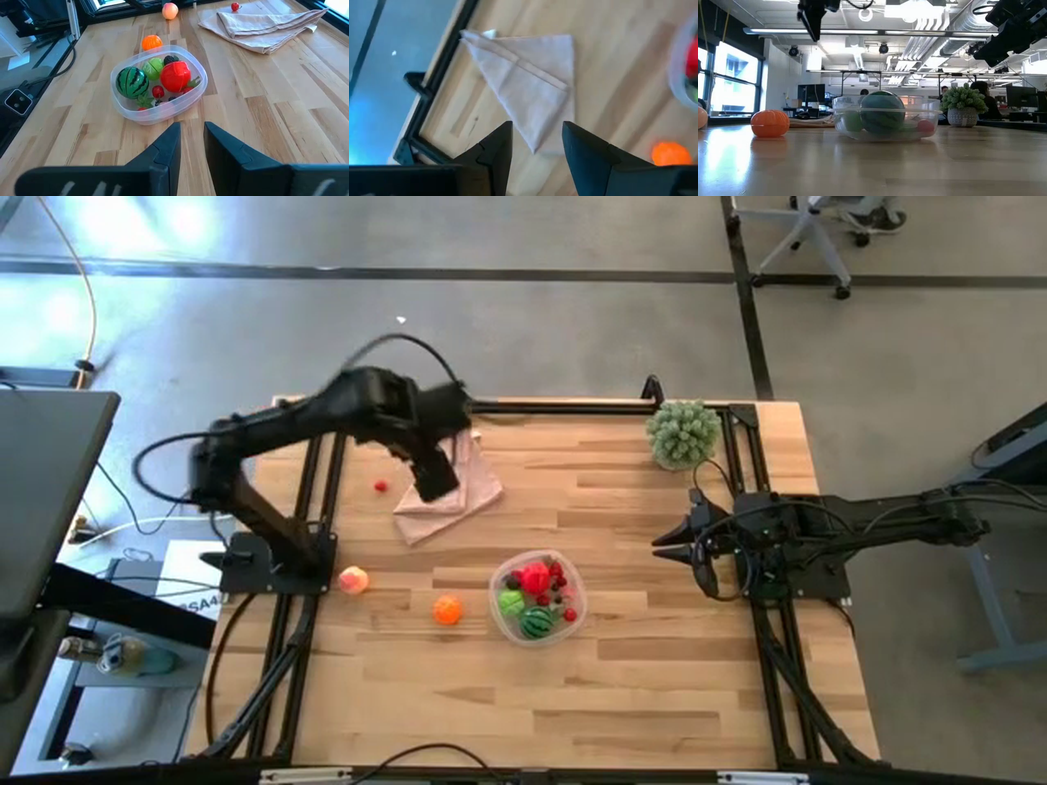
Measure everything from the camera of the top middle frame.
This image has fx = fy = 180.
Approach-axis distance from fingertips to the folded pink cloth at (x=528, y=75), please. The folded pink cloth at (x=528, y=75): 0.245 metres.
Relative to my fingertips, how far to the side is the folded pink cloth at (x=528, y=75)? About 0.004 metres left.
